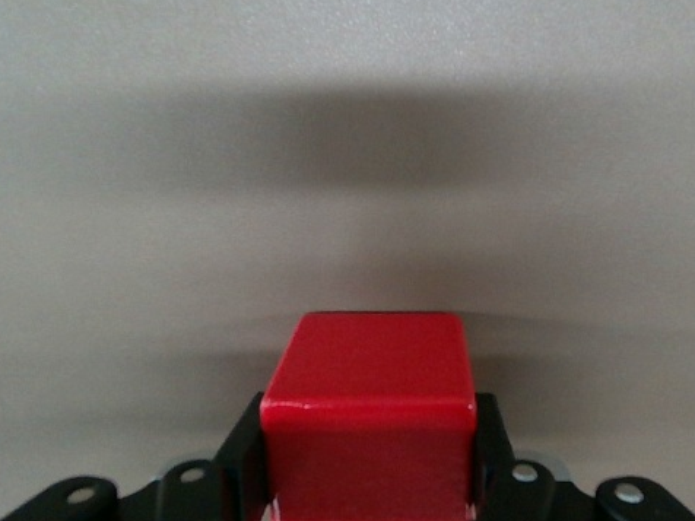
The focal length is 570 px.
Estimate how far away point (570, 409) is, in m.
0.180
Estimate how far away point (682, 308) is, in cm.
17.1
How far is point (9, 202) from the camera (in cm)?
16.2
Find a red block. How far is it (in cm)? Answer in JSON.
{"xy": [370, 396], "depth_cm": 12.8}
